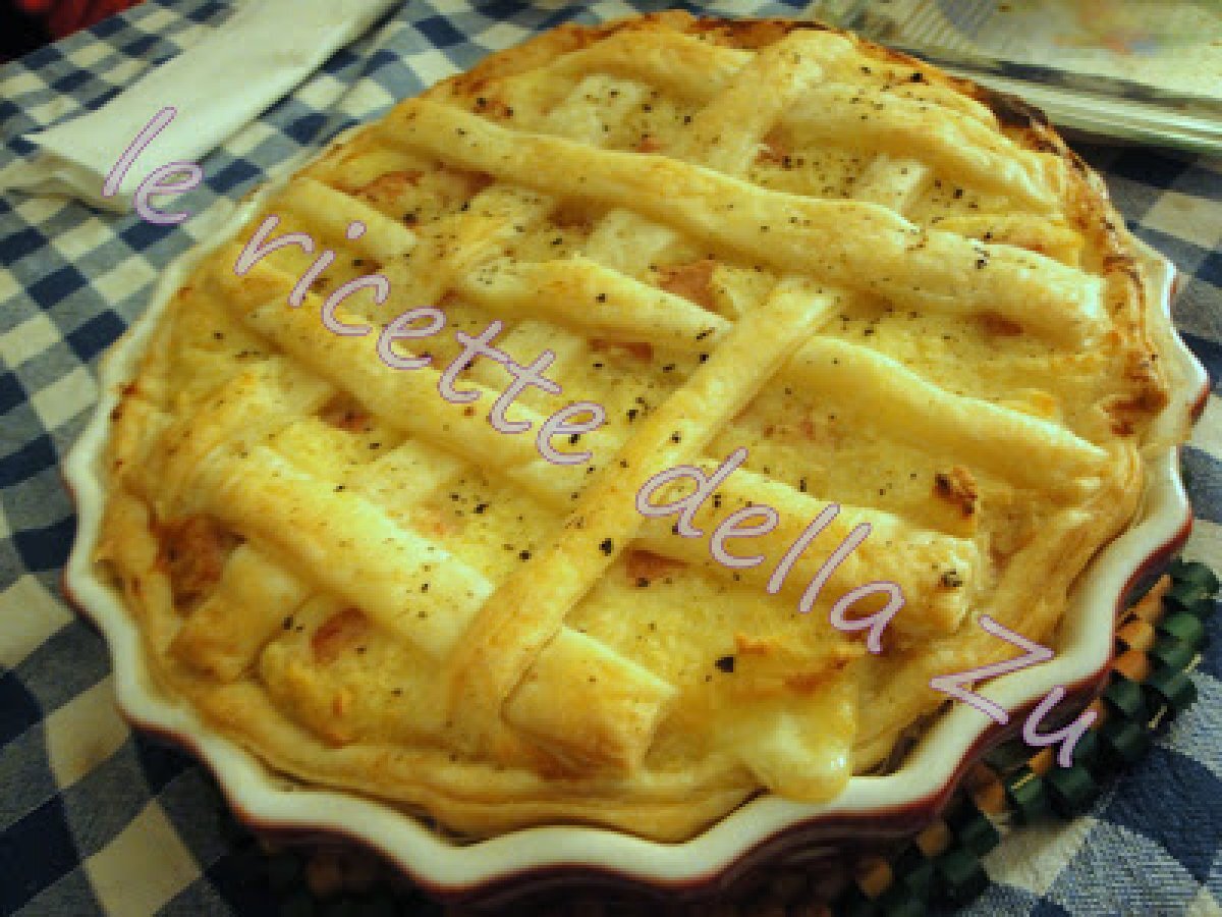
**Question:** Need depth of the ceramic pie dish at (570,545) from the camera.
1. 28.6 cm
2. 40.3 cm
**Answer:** 2. 40.3 cm

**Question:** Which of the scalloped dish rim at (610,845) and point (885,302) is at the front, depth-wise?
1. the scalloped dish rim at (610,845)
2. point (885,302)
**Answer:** 1. the scalloped dish rim at (610,845)

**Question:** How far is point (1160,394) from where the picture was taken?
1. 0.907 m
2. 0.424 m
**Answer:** 2. 0.424 m

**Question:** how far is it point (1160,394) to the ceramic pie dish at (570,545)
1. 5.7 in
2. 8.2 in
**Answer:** 1. 5.7 in

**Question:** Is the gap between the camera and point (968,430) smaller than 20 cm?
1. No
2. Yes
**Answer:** 1. No

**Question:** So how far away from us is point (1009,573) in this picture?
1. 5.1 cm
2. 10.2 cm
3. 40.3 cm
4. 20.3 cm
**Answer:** 3. 40.3 cm

